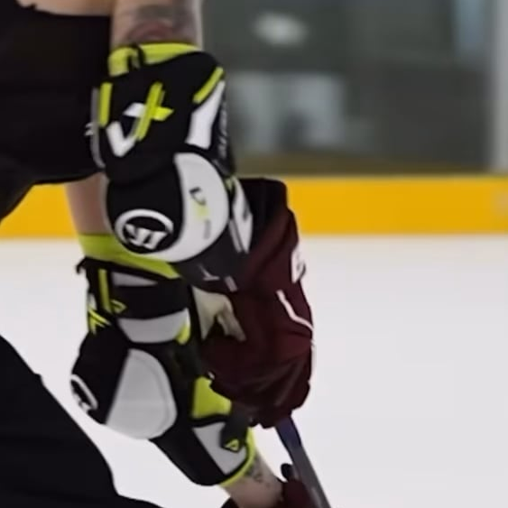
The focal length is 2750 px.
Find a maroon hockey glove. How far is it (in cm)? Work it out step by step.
Pixel: (267, 318)
Edges: (262, 425), (274, 182)
Size in pixels = sqrt((274 - 262)**2 + (425 - 182)**2) = 243 px
True size ~ 29.0 cm
Distance = focal length * true size / size in pixels = 2750 * 29.0 / 243 = 328.2 cm
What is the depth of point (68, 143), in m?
3.17
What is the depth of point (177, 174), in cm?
300.2
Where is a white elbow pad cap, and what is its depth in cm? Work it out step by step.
Pixel: (143, 398)
Edges: (141, 438), (144, 352)
Size in pixels = sqrt((144 - 141)**2 + (438 - 352)**2) = 86 px
True size ~ 11.0 cm
Distance = focal length * true size / size in pixels = 2750 * 11.0 / 86 = 351.7 cm
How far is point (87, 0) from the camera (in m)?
3.09
